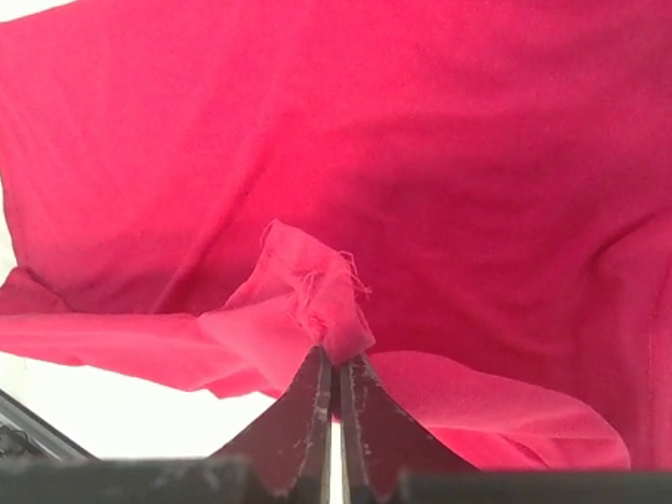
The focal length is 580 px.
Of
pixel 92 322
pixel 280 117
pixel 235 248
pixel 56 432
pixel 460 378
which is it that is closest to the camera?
pixel 460 378

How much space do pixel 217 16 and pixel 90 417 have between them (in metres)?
0.421

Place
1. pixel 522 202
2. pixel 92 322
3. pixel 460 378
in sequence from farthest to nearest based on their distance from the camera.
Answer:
pixel 92 322 > pixel 522 202 > pixel 460 378

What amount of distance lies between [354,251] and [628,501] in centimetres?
30.7

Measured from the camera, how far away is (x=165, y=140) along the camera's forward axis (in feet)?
1.365

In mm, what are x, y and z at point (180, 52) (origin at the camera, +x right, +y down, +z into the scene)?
(-104, -133, 389)

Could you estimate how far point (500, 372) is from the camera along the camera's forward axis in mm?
297

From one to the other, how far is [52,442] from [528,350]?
1.898 ft

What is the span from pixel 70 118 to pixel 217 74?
0.585 feet

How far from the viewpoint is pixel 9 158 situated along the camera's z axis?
0.548m

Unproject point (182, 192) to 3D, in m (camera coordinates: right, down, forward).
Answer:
(-0.112, -0.042, 0.417)

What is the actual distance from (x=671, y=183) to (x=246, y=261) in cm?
25.5

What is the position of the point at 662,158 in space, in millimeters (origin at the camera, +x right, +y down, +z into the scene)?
(139, -39, 241)

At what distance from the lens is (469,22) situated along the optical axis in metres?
0.281

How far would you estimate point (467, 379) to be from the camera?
21.7 centimetres

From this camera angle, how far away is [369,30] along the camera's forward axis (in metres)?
0.309

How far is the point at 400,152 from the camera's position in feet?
1.013

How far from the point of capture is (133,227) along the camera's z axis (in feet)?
1.509

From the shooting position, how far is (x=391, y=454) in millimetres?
76

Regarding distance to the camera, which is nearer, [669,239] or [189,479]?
[189,479]

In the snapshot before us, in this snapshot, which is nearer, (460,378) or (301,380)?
(301,380)

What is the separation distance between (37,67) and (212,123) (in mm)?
211

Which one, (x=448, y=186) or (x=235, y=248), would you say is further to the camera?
(x=235, y=248)
